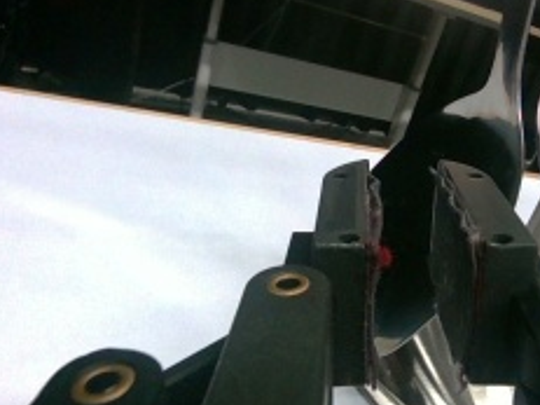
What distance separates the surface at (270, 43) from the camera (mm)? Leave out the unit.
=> 1809
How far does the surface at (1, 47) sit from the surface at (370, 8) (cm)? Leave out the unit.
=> 118.8
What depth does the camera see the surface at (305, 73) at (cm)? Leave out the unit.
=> 167.6
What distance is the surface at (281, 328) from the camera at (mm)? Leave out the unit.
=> 65
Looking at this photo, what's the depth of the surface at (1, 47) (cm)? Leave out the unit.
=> 168.3
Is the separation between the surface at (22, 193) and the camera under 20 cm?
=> no
